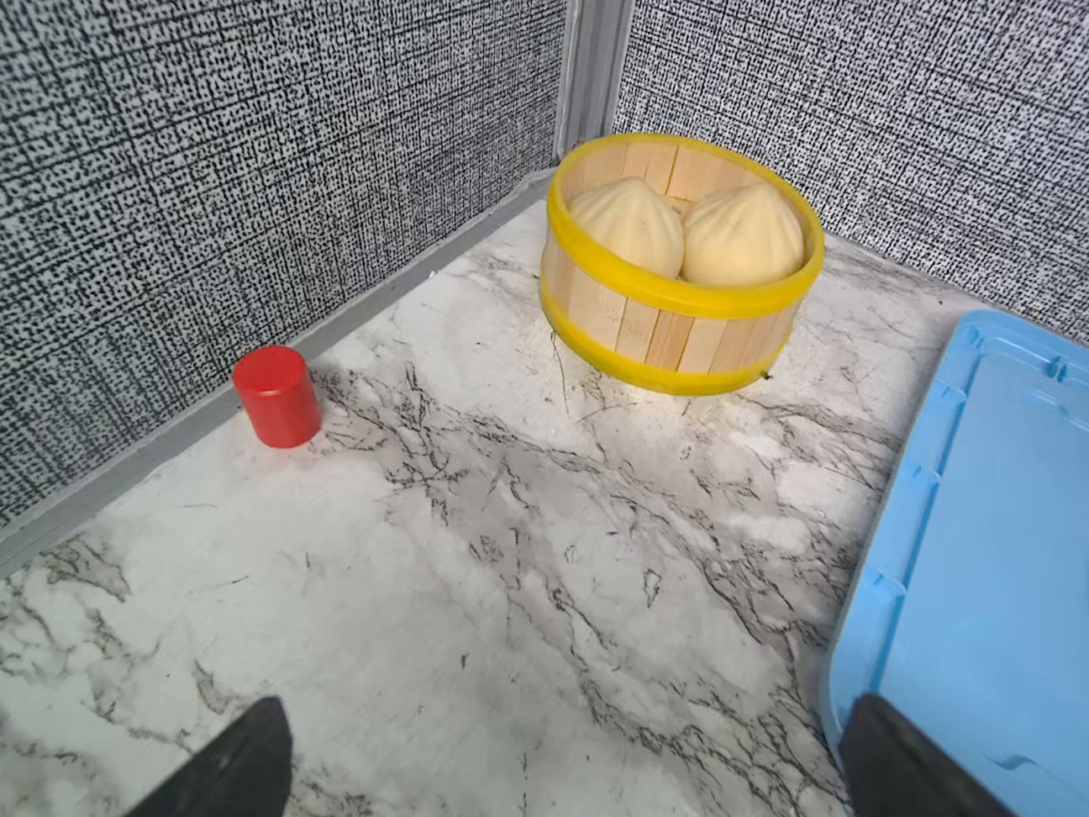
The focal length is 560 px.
- If a robot planned a grasp for the red cup assuming it was the size of the yellow steamer basket seen at 671,336, would it underestimate or overestimate the object's width?
- Overestimate.
- To photograph it on a seamless paper sweep, which of the yellow steamer basket seen at 671,336 or the red cup would need the shorter sheet?
- The red cup.
